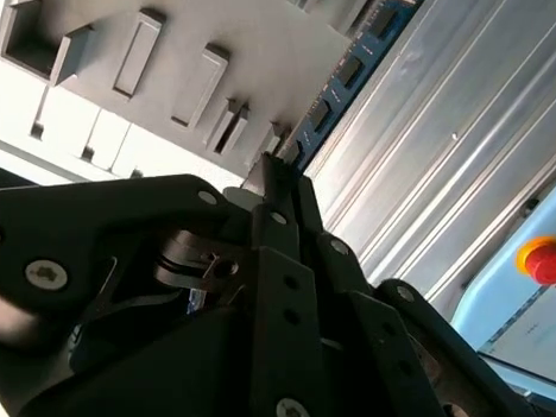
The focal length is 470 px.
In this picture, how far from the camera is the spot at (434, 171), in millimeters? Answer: 370 mm
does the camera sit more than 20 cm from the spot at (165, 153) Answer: yep
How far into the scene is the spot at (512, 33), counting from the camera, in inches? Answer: 12.8 in
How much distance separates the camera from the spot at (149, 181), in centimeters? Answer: 11.1 cm
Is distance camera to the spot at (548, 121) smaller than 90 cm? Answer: yep
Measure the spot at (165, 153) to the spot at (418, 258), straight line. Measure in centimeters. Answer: 22.8 cm
